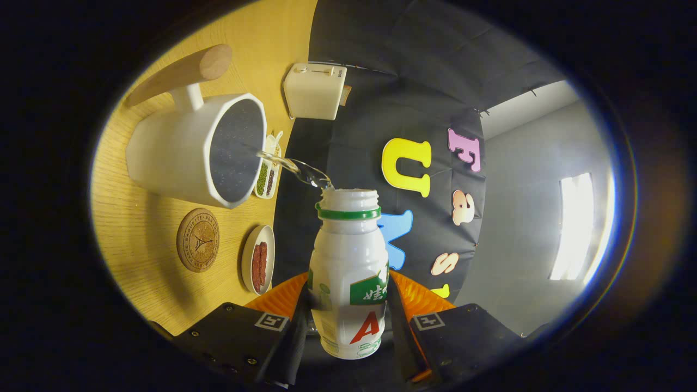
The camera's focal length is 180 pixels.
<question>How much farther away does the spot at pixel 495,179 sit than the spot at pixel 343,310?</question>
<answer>140.5 cm</answer>
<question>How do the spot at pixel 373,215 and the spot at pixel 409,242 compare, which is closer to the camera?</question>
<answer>The spot at pixel 373,215</answer>
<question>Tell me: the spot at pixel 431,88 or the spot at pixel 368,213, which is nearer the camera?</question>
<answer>The spot at pixel 368,213</answer>
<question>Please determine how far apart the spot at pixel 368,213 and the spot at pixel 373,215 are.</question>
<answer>0.4 cm</answer>
